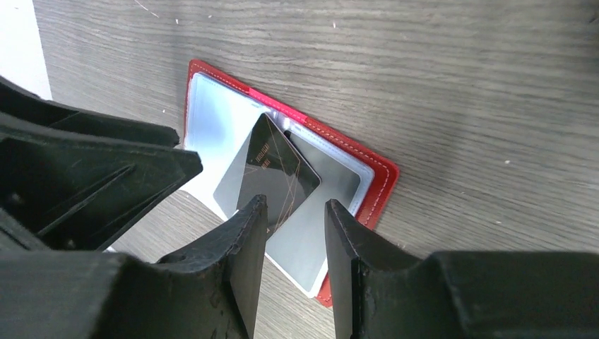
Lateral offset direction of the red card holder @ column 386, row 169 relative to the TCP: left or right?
right
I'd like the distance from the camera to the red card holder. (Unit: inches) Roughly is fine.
6
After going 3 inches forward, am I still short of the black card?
no
